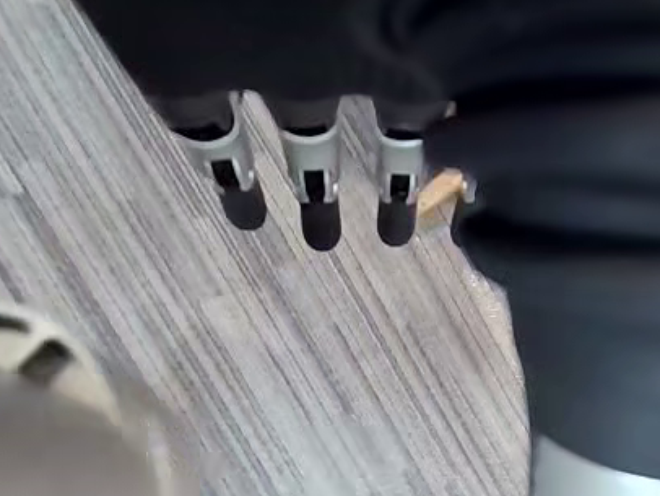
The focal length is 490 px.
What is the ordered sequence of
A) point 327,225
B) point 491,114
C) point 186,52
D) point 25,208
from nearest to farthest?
point 491,114, point 186,52, point 327,225, point 25,208

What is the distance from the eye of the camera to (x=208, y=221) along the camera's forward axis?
61.5 cm

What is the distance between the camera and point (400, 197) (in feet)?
0.525

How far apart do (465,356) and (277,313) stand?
296 mm

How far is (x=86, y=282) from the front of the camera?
53.7 centimetres

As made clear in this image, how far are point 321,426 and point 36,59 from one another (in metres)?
0.520

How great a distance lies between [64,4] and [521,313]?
0.715 metres

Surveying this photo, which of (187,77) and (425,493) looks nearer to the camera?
(187,77)

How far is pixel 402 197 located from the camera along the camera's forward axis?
160mm

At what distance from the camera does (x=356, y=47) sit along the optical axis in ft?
0.254

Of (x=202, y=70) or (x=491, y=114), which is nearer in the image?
(x=491, y=114)

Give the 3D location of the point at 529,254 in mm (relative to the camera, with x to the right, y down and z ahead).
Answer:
(22, 1, 53)

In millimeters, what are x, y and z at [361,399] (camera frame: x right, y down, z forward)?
(41, 197, 619)

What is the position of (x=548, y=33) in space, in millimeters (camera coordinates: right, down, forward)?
(22, -21, 50)

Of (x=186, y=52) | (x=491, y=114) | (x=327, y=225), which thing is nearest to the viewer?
(x=491, y=114)

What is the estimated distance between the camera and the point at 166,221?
23.35 inches

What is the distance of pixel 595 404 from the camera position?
5.8 centimetres

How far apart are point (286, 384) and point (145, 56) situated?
537 millimetres

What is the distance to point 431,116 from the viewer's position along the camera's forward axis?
12.2cm

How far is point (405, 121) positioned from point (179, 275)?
0.493m

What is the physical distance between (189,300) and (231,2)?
53.0 cm

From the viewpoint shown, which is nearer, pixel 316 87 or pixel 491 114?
pixel 491 114

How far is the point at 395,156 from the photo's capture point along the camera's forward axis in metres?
0.143
